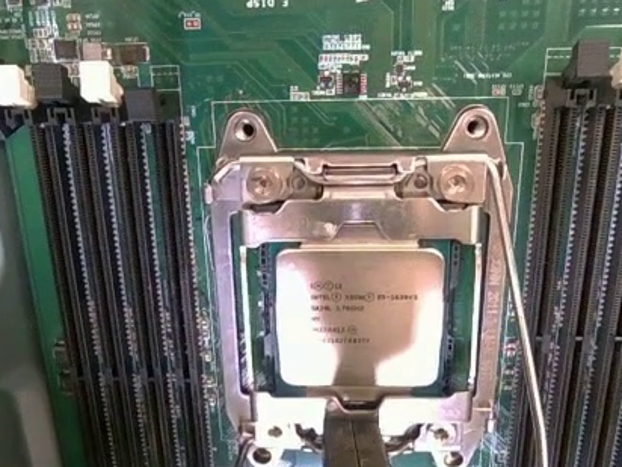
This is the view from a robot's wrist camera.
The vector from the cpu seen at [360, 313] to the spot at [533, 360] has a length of 4.9 cm.
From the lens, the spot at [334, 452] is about 12.7 cm away.
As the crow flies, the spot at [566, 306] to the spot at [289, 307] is 7.2 cm.
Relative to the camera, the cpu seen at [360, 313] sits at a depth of 15.1 cm.
